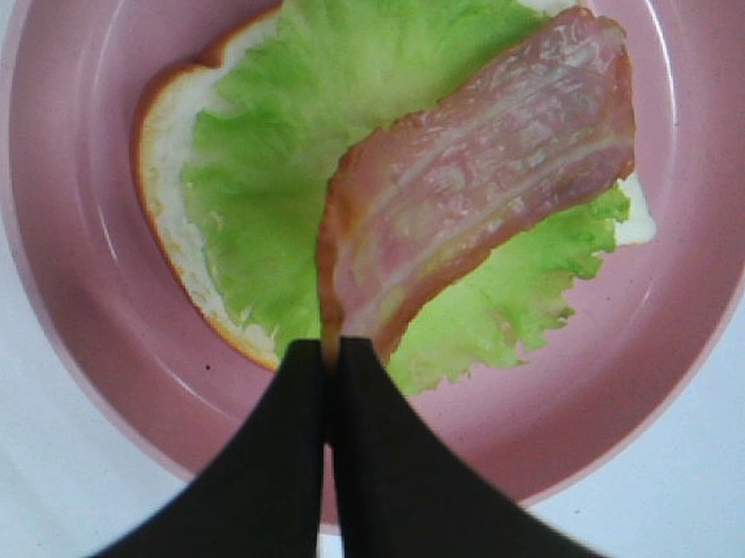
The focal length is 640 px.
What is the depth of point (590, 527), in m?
0.23
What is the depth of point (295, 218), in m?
0.16
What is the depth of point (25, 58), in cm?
15.4
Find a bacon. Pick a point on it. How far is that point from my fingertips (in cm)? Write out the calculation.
Where the fingertips would meet: pixel (324, 385), depth ≈ 12.1 cm
Bacon: pixel (531, 137), depth ≈ 14.8 cm
Forward = object depth − fingertip depth = 14.8 − 12.1 = 2.7 cm
Right of the fingertips ≈ 4.7 cm
Down from the fingertips ≈ -5.0 cm
Distance = √(forward² + right² + down²) = √(2.7² + 4.7² + (-5.0)²) = 7.4 cm
